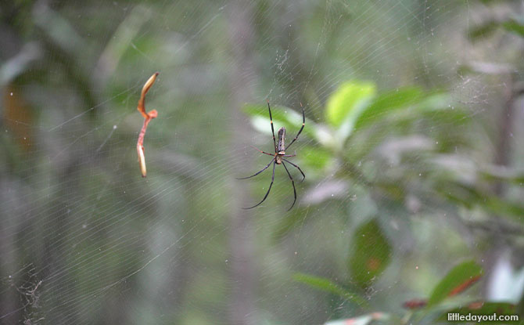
From the image, estimate how long the orange twig really is. I need it in millimeters. Answer in a sentence. The maximum extent of the orange twig is roughly 90 mm.
camera to the orange twig distance pls
I need it in millimeters. Answer in a sentence. The camera sees the orange twig at a depth of 442 mm.
